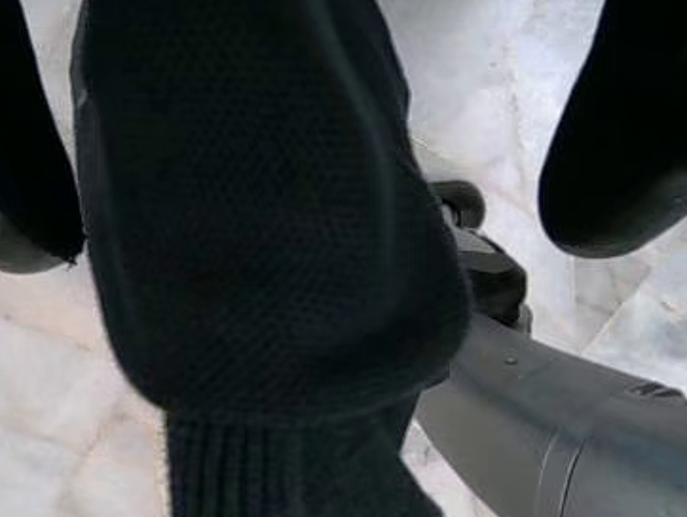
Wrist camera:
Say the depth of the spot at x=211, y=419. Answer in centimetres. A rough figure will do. roughly 7 centimetres
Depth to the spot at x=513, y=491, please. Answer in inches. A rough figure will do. roughly 12 inches
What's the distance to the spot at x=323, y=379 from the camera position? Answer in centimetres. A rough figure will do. roughly 7 centimetres
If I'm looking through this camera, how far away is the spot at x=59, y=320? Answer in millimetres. roughly 816 millimetres
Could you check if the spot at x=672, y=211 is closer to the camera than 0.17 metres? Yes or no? yes
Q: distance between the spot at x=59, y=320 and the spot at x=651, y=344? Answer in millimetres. roughly 661 millimetres
